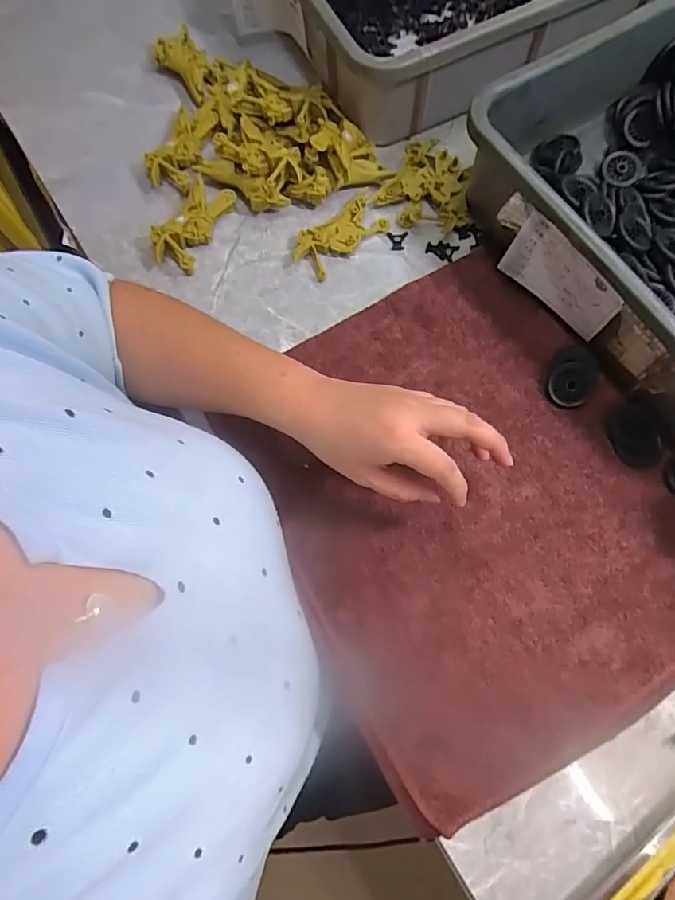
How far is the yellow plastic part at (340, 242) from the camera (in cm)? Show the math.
Opposite edges: (291, 258), (367, 200)
Real span: about 9.4 cm
Span in the image = sqrt((367 - 291)^2 + (258 - 200)^2) = 96 px
Focal length: about 520 px
Depth = focal length * real span / span in the image = 520 * 9.4 / 96 = 50.9 cm
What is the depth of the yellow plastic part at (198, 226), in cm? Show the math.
Opposite edges: (204, 185), (157, 262)
Real span: about 9.0 cm
Span in the image = sqrt((204 - 157)^2 + (262 - 185)^2) = 90 px
Depth = focal length * real span / span in the image = 520 * 9.0 / 90 = 52.0 cm
